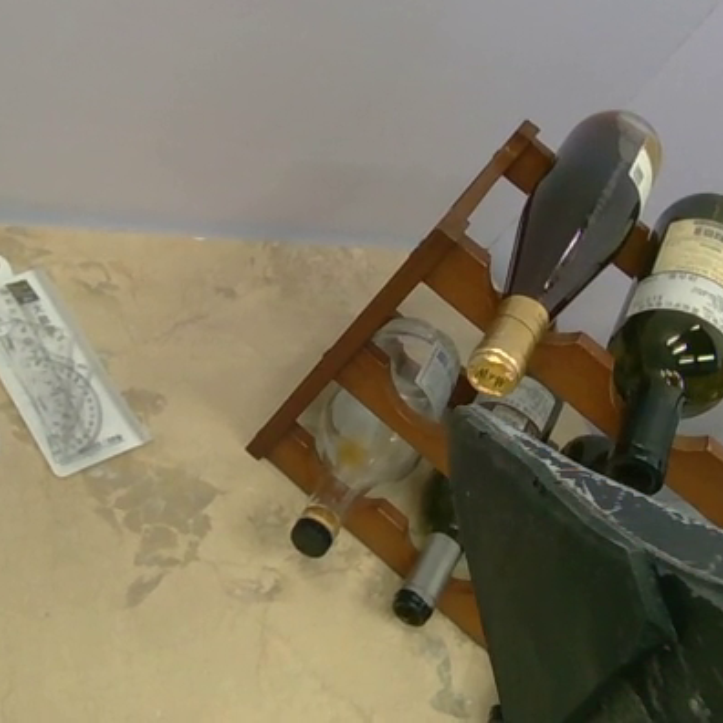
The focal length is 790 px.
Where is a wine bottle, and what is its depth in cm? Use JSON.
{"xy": [583, 210], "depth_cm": 50.3}
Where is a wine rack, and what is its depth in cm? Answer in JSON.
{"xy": [442, 267], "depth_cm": 48.0}
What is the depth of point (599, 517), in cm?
9.0
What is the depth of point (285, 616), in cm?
55.4
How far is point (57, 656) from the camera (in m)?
0.469
